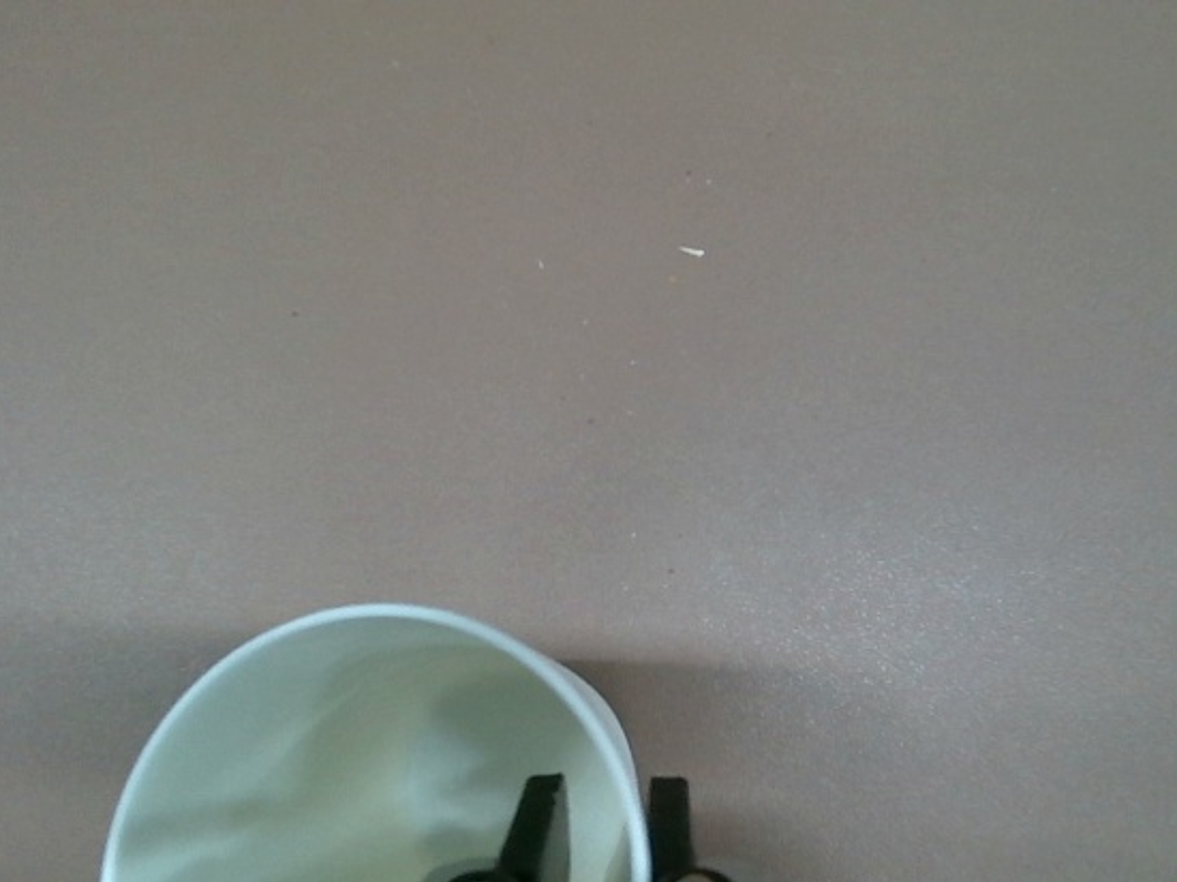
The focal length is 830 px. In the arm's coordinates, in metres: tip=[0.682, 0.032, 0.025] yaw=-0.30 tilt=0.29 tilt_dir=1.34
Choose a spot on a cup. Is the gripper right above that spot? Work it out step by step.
Cup: pixel (358, 750)
Spot straight below the gripper: (613, 799)
Gap right in the image: about -0.051 m
Gap up in the image: about 0.013 m
Image right, in the arm's axes = (cos(yaw), sin(yaw)) = (cos(-0.30), sin(-0.30)) = (0.955, -0.296)
Image up, in the arm's axes = (-sin(yaw), cos(yaw)) = (0.296, 0.955)
Move = gap right * image right + gap up * image up = -0.051 * (0.955, -0.296) + 0.013 * (0.296, 0.955) = (-0.045, 0.028) m
New position = tip + move = (0.682, 0.032) + (-0.045, 0.028) = (0.637, 0.060) m
Length of the move = sqrt((-0.045)^2 + 0.028^2) = 0.053 m
Lined up (within 0.02 m)? 0.053 >= 0.02, so no
